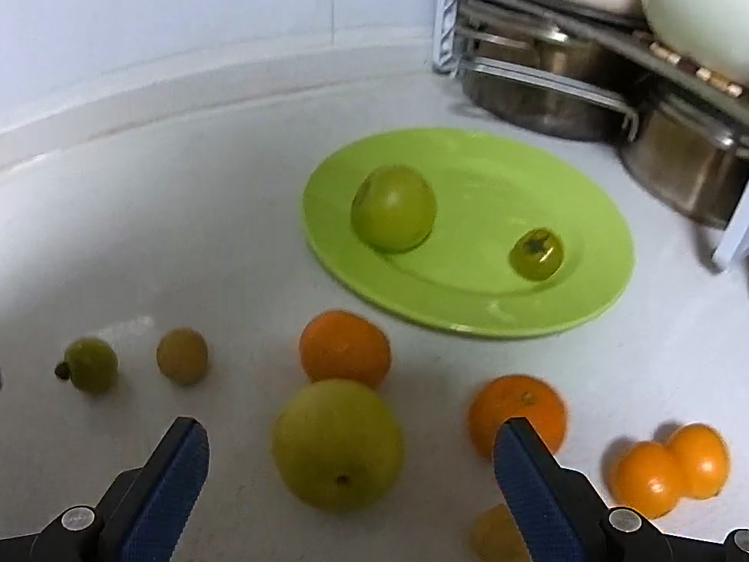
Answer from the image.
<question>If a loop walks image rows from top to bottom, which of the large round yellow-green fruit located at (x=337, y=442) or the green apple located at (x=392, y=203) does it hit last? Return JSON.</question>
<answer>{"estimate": "the large round yellow-green fruit"}</answer>
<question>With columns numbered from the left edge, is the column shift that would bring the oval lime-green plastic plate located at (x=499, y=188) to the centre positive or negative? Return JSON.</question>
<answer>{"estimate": "negative"}</answer>
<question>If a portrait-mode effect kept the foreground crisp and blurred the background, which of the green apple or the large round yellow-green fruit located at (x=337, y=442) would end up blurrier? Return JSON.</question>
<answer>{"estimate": "the green apple"}</answer>
